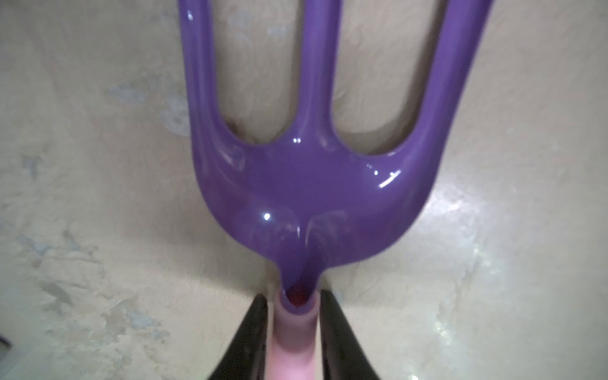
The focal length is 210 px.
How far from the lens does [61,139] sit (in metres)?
0.075

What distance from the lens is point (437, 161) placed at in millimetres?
61

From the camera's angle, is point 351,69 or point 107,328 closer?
point 351,69

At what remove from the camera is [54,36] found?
0.200ft

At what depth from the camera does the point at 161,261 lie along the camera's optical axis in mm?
94

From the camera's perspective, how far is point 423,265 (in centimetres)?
7.7

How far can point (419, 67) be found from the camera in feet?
0.172

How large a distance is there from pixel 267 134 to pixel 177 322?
0.367ft

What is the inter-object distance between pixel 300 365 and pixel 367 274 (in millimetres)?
42

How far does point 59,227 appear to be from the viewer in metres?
0.093

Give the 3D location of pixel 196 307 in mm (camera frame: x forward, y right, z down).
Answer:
(106, -49, 58)

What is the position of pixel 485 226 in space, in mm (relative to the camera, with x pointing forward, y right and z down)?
(68, 61, 13)

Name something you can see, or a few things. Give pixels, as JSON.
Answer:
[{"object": "purple hand rake", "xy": [305, 197]}]

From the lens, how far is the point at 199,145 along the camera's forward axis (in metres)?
0.067

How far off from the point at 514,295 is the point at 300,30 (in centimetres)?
11.1

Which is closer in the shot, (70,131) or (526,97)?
(526,97)

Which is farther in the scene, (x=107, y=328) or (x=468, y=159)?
(x=107, y=328)
